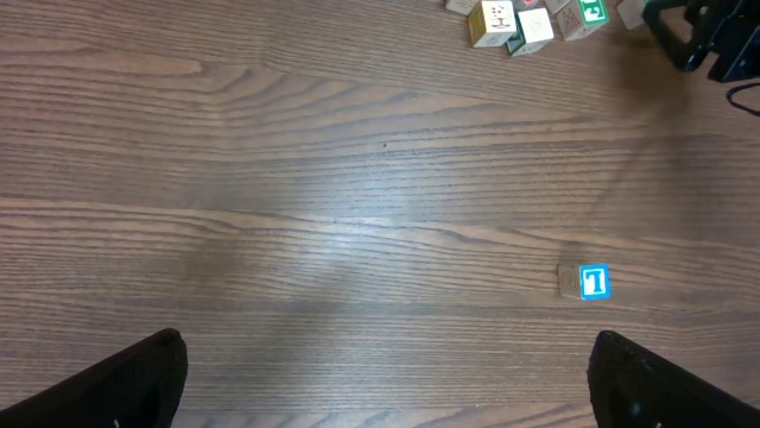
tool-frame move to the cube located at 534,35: right 14 cm, then up 7 cm, then forward 32 cm
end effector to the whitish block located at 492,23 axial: 31 cm
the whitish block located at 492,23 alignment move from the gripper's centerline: right 10 cm, then up 8 cm
